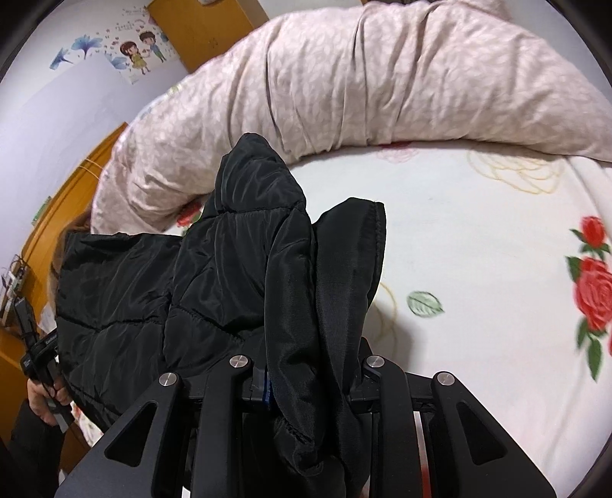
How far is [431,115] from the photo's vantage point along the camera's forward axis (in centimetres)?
29.0

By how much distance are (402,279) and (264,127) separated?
1.232 feet

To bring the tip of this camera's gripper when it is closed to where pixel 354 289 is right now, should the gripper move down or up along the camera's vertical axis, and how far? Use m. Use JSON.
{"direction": "up", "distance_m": 0.022}

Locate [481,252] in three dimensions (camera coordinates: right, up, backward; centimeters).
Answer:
(20.0, 0.6, -21.2)

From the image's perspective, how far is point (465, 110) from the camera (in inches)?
9.66

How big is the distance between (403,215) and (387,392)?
0.266 metres

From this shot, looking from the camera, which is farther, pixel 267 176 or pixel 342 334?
pixel 267 176

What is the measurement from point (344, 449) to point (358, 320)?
57mm

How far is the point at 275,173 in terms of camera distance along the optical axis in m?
0.161

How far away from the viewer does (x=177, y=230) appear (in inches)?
21.77

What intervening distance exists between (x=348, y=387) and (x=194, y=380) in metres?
0.060

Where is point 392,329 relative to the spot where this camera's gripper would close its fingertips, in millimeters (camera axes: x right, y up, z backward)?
(87, -36, -88)

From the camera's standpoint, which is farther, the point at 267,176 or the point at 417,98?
the point at 417,98

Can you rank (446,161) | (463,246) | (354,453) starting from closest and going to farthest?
(354,453) < (463,246) < (446,161)

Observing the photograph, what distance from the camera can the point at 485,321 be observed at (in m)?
0.174

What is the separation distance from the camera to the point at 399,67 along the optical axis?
0.266 m

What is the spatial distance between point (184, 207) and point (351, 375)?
0.671 meters

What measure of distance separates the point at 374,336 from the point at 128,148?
707 mm

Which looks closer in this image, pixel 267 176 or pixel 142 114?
pixel 267 176

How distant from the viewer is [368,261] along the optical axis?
0.364 ft

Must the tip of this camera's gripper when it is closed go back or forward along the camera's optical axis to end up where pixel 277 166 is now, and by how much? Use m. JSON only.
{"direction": "forward", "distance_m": 0.036}

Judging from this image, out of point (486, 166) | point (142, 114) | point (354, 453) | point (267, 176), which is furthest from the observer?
point (142, 114)

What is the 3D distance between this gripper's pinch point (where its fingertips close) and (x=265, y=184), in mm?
95

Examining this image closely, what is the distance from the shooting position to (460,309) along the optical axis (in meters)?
0.195

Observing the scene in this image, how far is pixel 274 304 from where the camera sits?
0.106 metres

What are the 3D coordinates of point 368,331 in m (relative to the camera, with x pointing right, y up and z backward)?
(0.066, -0.076, -0.227)

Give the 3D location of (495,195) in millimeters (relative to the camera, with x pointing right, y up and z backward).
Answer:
(260, 83, -235)
